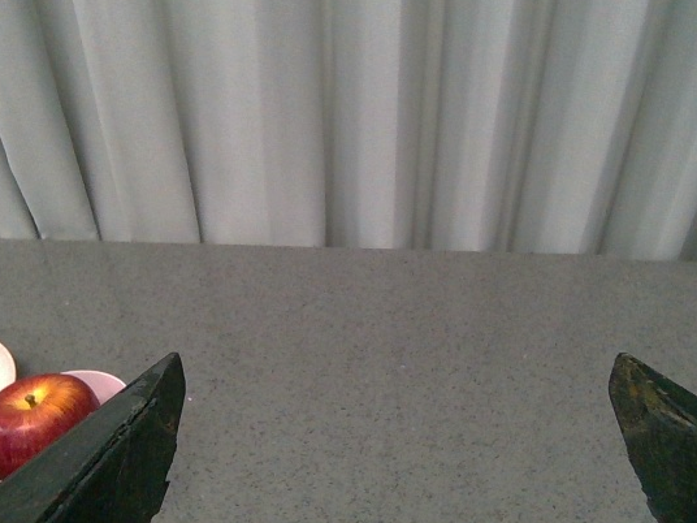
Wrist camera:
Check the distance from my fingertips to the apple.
34.3 centimeters

